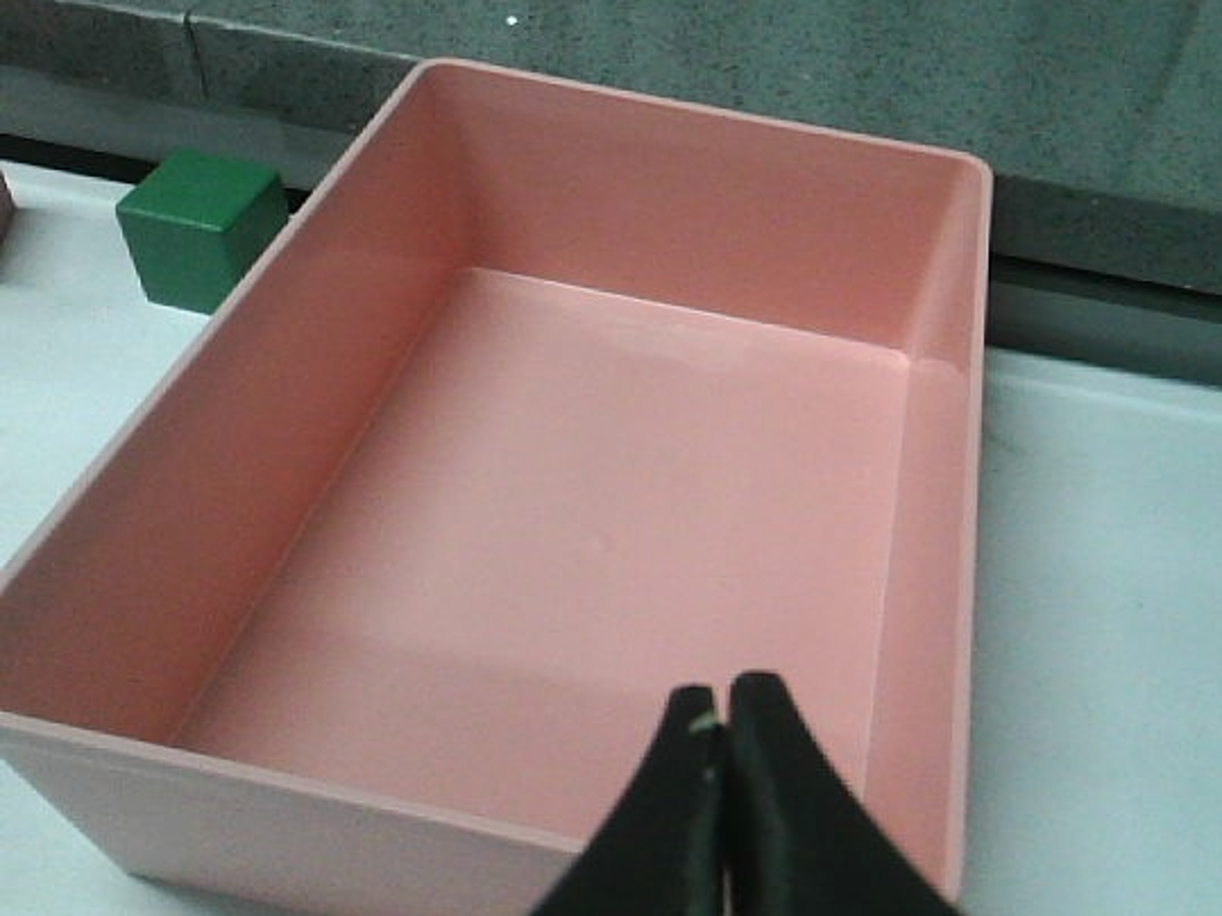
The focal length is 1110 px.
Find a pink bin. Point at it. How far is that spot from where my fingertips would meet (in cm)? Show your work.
Where the fingertips would meet: pixel (746, 767), depth ≈ 11.7 cm
Pink bin: pixel (581, 418), depth ≈ 47.2 cm
Forward = object depth − fingertip depth = 47.2 − 11.7 = 35.5 cm
Right of the fingertips ≈ -6.1 cm
Down from the fingertips ≈ -5.0 cm
Total distance = √(forward² + right² + down²) = √(35.5² + (-6.1)² + (-5.0)²) = 36.4 cm
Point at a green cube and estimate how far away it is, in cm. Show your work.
Location: (205, 214)
Edge pixels: (143, 285), (243, 162)
Size in the image = √((243 − 143)² + (285 − 162)²) = 159 px
Physical size ≈ 6.9 cm
Distance from the camera = focal length × physical size / size in the image = 1110 × 6.9 / 159 = 48.2 cm
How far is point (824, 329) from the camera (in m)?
0.53
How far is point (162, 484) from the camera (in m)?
0.33
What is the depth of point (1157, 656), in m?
0.42
